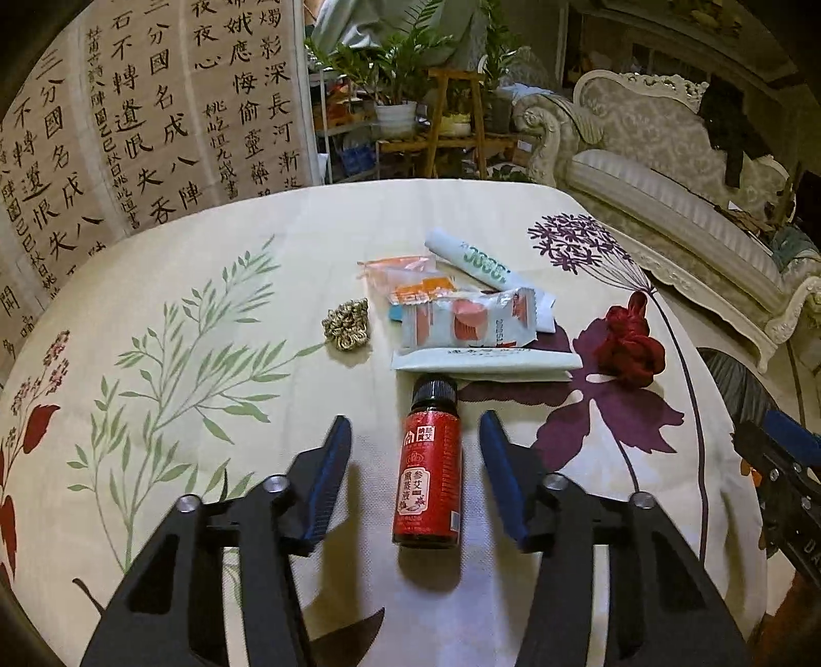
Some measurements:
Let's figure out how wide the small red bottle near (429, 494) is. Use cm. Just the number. 2.2
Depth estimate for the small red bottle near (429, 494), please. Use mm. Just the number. 97
